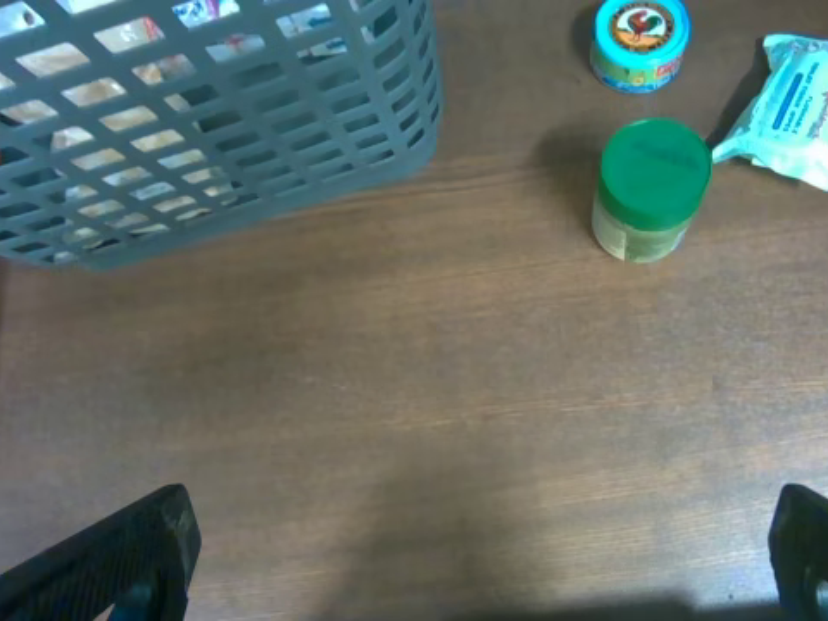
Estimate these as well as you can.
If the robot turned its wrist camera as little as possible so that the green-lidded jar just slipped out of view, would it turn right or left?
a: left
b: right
a

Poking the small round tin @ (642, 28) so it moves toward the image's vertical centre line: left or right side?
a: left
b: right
b

